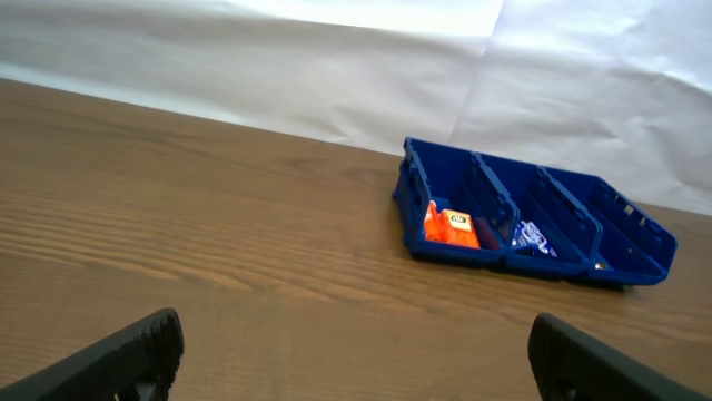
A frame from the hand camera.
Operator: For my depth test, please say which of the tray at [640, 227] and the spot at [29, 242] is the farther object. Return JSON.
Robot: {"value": "tray at [640, 227]"}
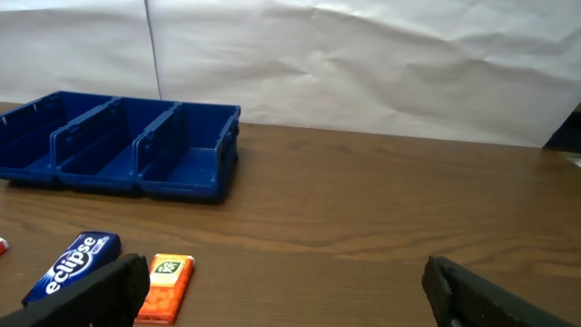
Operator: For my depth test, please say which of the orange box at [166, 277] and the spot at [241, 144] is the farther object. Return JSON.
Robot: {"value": "spot at [241, 144]"}
